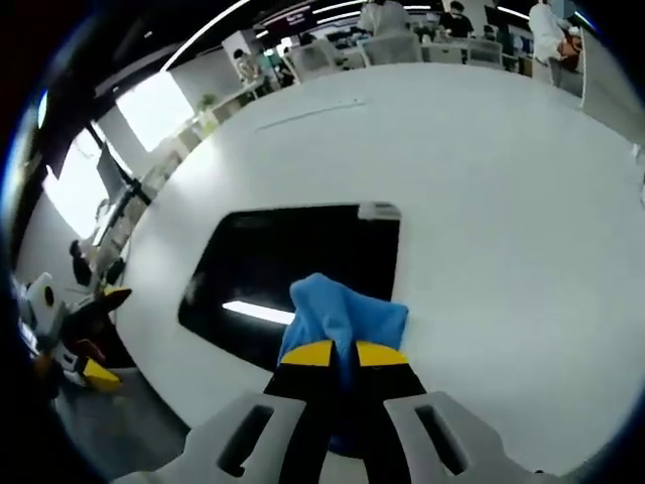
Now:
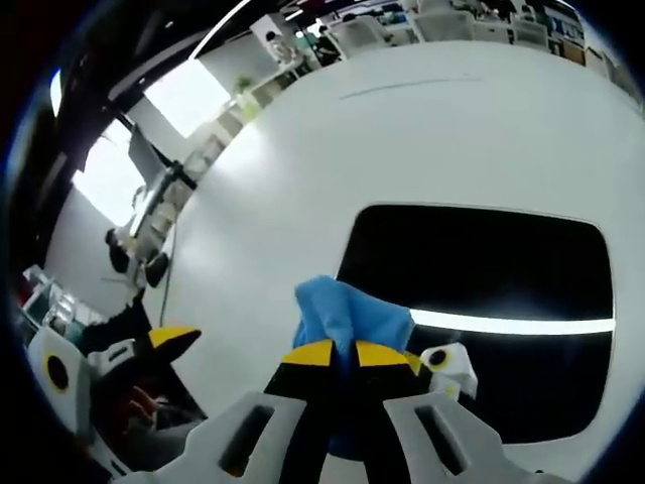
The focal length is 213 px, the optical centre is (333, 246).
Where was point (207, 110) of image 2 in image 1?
[170, 124]
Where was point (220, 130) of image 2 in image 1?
[180, 146]
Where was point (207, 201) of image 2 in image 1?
[153, 216]
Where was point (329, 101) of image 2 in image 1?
[248, 133]
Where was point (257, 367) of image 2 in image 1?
[162, 317]
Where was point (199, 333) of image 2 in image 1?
[132, 293]
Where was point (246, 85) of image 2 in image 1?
[209, 103]
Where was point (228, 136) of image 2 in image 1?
[186, 152]
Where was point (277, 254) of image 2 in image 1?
[182, 249]
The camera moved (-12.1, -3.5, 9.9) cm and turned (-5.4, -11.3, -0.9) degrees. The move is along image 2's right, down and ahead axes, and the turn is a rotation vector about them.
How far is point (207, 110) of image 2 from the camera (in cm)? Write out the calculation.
Same point in image 1: (170, 124)
Lens distortion: too large to triangulate
Estimated depth ≈ 331.8 cm
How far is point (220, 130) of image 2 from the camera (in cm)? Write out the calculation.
Same point in image 1: (180, 146)
Lens distortion: too large to triangulate
Estimated depth ≈ 342.5 cm
